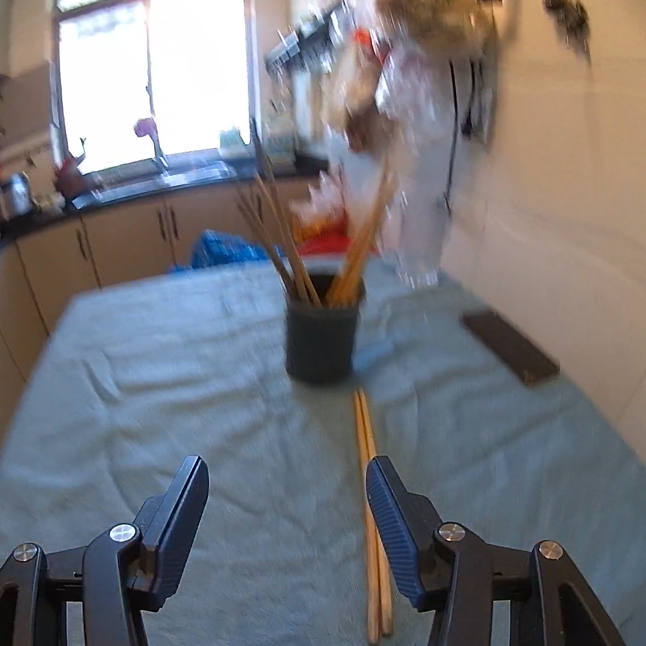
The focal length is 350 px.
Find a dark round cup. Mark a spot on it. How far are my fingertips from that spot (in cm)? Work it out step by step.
Where the fingertips would meet: at (287, 464), depth ≈ 13.1 cm
Dark round cup: at (318, 334), depth ≈ 32.9 cm
Forward = object depth − fingertip depth = 32.9 − 13.1 = 19.8 cm
Right of the fingertips ≈ 2.8 cm
Down from the fingertips ≈ -7.1 cm
Straight-line distance = √(forward² + right² + down²) = √(19.8² + 2.8² + (-7.1)²) = 21.2 cm
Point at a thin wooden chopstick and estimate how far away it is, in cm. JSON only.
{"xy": [375, 612], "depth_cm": 18.6}
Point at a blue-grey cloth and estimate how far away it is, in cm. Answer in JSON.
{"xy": [153, 372], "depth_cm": 39.5}
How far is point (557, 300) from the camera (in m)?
0.483
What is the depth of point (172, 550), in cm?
7.4
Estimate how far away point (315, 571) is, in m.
0.218
